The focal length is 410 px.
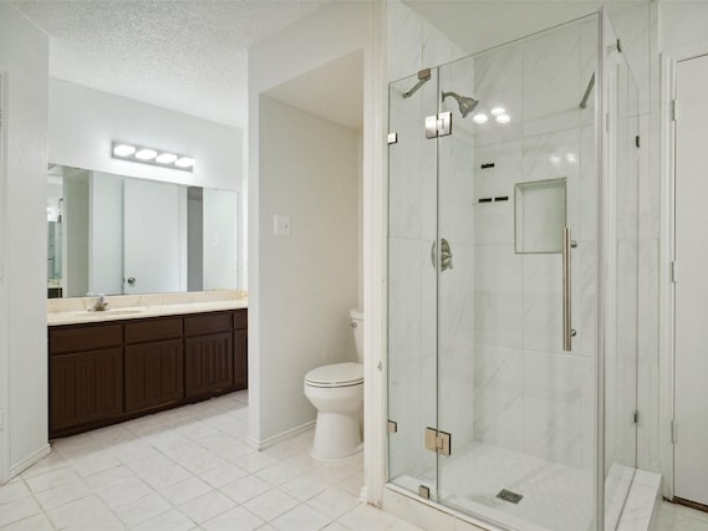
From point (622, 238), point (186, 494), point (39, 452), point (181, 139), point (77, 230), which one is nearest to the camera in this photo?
point (622, 238)

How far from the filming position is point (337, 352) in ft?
9.87

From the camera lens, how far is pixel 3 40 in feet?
7.15

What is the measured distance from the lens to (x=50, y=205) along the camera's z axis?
3088 millimetres

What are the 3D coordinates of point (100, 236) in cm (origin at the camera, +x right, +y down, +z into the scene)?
(-205, -23, 332)

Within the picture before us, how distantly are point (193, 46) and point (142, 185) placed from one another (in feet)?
4.80

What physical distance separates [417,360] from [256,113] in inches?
68.8

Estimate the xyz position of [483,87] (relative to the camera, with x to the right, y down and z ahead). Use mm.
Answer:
(658, -904, 2077)

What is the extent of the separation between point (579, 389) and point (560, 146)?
1173mm

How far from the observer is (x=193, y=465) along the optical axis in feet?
7.54

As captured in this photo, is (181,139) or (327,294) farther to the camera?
(181,139)

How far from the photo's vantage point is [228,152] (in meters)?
4.19

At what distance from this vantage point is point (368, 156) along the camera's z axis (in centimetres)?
196

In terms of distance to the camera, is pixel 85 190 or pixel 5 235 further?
pixel 85 190

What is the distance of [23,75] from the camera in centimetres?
230

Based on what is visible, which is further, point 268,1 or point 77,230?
point 77,230

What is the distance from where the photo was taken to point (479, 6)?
2063 mm

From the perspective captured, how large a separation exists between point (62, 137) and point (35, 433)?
2.14 m

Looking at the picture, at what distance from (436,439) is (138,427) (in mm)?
2135

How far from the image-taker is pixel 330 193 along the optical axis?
2960 millimetres

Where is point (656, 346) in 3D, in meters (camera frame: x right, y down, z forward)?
(1.49, 0.40, 2.00)

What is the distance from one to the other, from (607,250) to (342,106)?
1.87m

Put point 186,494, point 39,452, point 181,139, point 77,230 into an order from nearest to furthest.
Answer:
point 186,494
point 39,452
point 77,230
point 181,139
